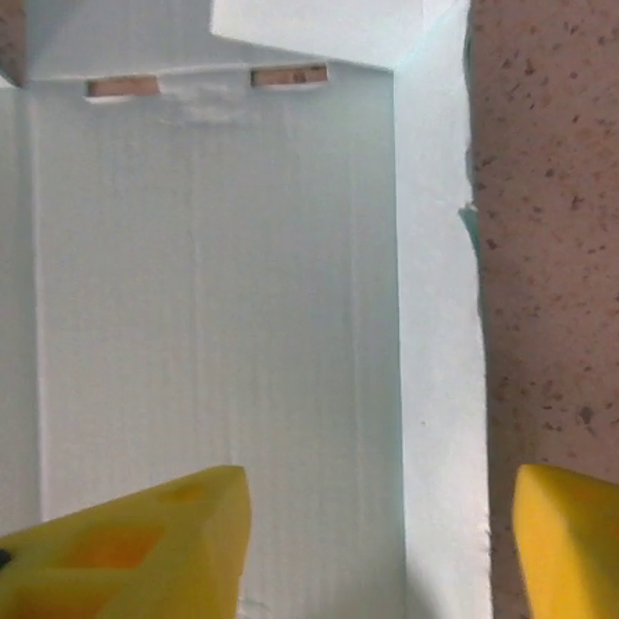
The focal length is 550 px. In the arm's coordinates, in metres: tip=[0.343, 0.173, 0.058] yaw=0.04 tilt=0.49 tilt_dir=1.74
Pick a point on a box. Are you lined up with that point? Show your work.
Box: pixel (199, 244)
Where the gripper would land: (393, 431)
Offset right in the image ≈ -0.050 m
Offset up in the image ≈ 0.049 m
Image right, in the arm's axes = (cos(yaw), sin(yaw)) = (cos(0.04), sin(0.04)) = (0.999, 0.040)
Image up, in the arm's axes = (-sin(yaw), cos(yaw)) = (-0.040, 0.999)
Move = offset right × image right + offset up × image up = -0.050 × (0.999, 0.040) + 0.049 × (-0.040, 0.999) = (-0.052, 0.047) m
Goal = tip + move = (0.343, 0.173) + (-0.052, 0.047) = (0.291, 0.220) m
Distance to move = √((-0.052)² + 0.047²) = 0.070 m
Lined up (within 0.02 m)? 0.070 ≥ 0.02, so no
